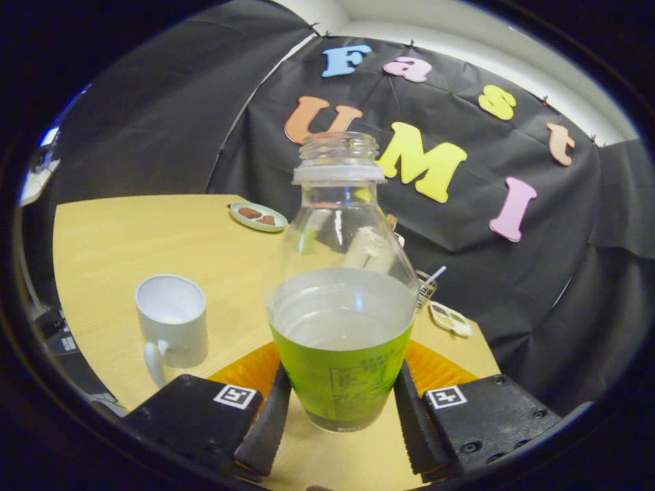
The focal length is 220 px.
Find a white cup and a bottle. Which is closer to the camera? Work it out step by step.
White cup: at (173, 335), depth ≈ 14.6 cm
Bottle: at (340, 292), depth ≈ 7.6 cm
Depths: 7.6 < 14.6
Answer: bottle
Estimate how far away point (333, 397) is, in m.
0.08
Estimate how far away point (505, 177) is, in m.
0.64
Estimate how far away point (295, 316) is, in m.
0.08
